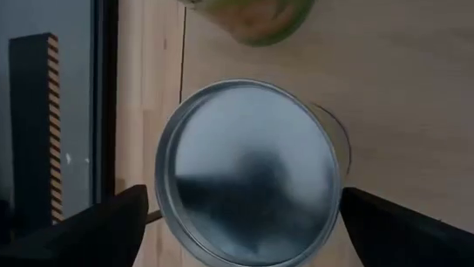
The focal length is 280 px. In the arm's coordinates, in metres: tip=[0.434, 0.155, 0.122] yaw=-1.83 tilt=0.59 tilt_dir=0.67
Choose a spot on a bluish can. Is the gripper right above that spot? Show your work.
Bluish can: at (249, 171)
Spot straight below the gripper: (252, 202)
Offset right in the image ≈ 0.000 m
Offset up in the image ≈ 0.012 m
Image right, in the arm's axes = (cos(yaw), sin(yaw)) = (cos(-1.83), sin(-1.83)) = (-0.256, -0.967)
Image up, in the arm's axes = (-sin(yaw), cos(yaw)) = (0.967, -0.256)
Move = offset right × image right + offset up × image up = 0.000 × (-0.256, -0.967) + 0.012 × (0.967, -0.256) = (0.012, -0.003) m
New position = tip + move = (0.434, 0.155) + (0.012, -0.003) = (0.446, 0.152) m
Length of the move = √(0.012² + (-0.003)²) = 0.012 m
Lined up (within 0.02 m)? 0.012 < 0.02, so yes
